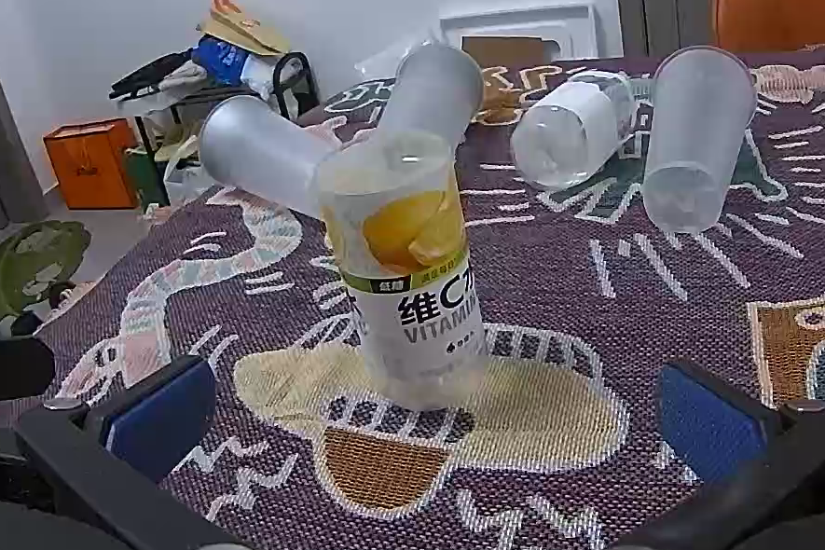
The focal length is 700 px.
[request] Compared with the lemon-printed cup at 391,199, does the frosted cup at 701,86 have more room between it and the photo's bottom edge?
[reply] yes
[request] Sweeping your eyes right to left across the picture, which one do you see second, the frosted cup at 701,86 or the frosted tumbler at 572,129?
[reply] the frosted tumbler
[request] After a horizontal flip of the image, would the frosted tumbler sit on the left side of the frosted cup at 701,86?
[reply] no
